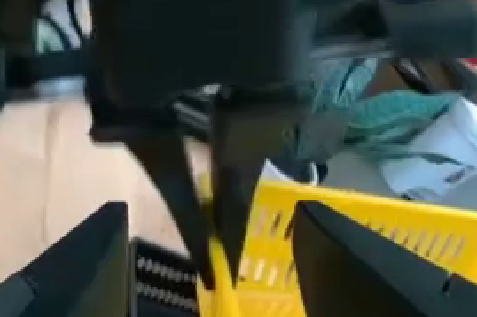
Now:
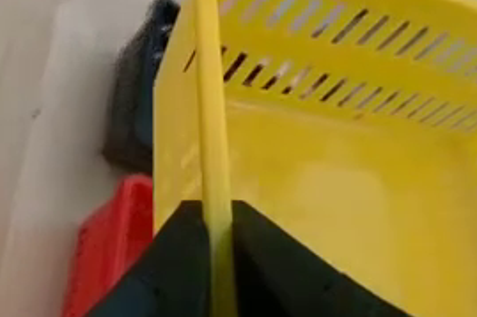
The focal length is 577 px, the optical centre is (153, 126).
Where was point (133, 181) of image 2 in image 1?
out of view
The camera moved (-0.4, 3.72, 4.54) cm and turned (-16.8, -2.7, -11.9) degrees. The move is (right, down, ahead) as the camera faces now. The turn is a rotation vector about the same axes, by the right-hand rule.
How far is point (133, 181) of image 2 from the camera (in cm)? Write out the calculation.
In image 1: out of view, so can't triangulate
Depth ≈ 29.9 cm
